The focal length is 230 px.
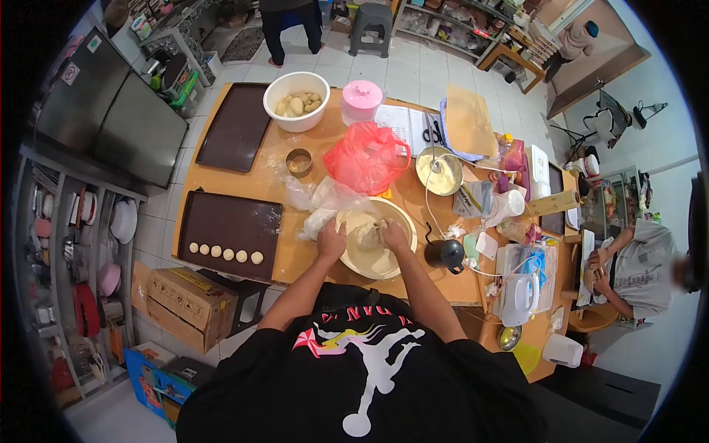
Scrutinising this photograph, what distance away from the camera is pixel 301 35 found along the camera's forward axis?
145.8cm

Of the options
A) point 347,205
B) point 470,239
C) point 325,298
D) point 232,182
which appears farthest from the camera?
point 470,239

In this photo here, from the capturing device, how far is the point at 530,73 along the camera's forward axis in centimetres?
164.1

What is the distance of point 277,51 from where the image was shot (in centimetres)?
135.9

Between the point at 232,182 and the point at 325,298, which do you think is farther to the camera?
the point at 232,182

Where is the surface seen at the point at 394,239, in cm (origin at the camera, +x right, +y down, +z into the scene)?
(8.7, 2.4, 57.0)

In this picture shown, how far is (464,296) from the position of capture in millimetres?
717

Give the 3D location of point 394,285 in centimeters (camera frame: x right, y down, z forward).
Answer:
(10.9, 17.4, 69.4)

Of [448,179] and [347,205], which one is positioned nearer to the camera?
[347,205]

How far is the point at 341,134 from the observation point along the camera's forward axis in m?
0.722

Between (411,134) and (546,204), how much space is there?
56.9 cm

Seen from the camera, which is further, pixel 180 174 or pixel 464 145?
pixel 180 174

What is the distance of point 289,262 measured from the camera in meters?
0.659

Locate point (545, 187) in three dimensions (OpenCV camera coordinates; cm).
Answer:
(74.1, -16.8, 67.2)

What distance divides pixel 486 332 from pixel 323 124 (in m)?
0.987

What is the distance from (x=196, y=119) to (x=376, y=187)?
1.679m

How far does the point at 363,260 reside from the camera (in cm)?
68.1

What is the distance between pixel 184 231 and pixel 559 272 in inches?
65.20

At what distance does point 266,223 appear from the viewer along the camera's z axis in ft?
2.175

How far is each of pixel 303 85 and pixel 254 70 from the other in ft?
4.423

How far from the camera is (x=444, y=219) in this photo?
0.734 meters

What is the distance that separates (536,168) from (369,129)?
731mm

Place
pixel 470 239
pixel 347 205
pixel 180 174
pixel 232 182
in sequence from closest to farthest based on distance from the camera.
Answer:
1. pixel 347 205
2. pixel 232 182
3. pixel 470 239
4. pixel 180 174
